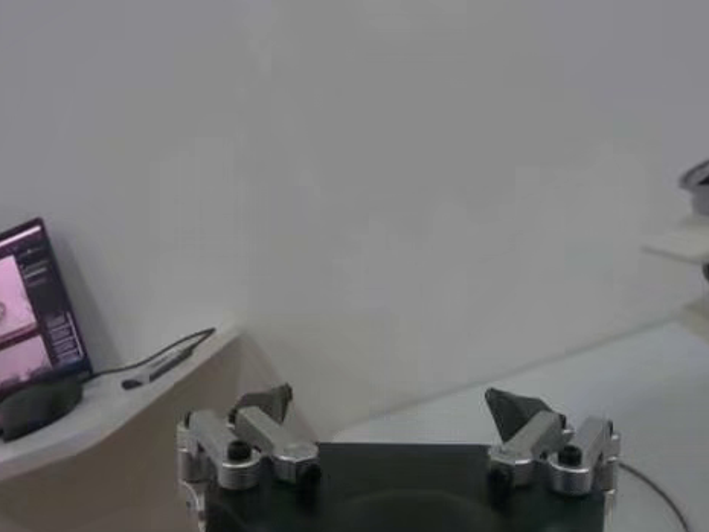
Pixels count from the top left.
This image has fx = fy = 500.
Along the viewing direction, how far away is point x=81, y=139?
a. 1605 mm
b. 1104 mm
c. 2333 mm
d. 760 mm
d.
Given point x=389, y=395 and point x=470, y=423, return the one farther from the camera.
a. point x=389, y=395
b. point x=470, y=423
a.
Estimate the camera's range to point x=502, y=487.
a. 146 mm
b. 102 mm
c. 71 mm
a.
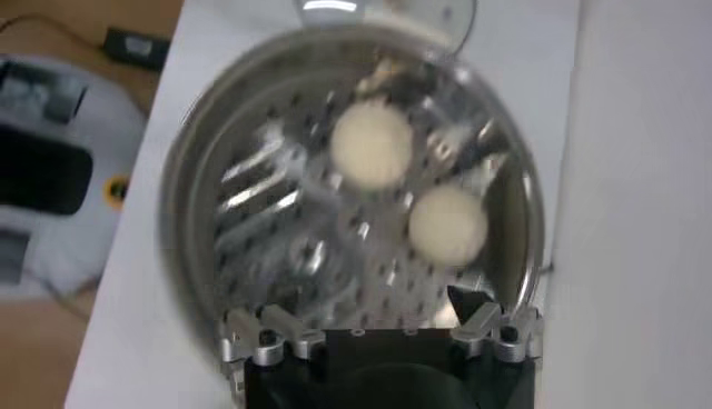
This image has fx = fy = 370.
Along the viewing direction, how far away is the steamer at x=250, y=205?
a. 196 mm
b. 119 mm
c. 321 mm
d. 525 mm
c.
Given point x=299, y=159 and point x=81, y=306, return the one farther from the camera.
a. point x=81, y=306
b. point x=299, y=159
a.
Estimate the camera's range to point x=253, y=248.
a. 681 mm
b. 316 mm
b.
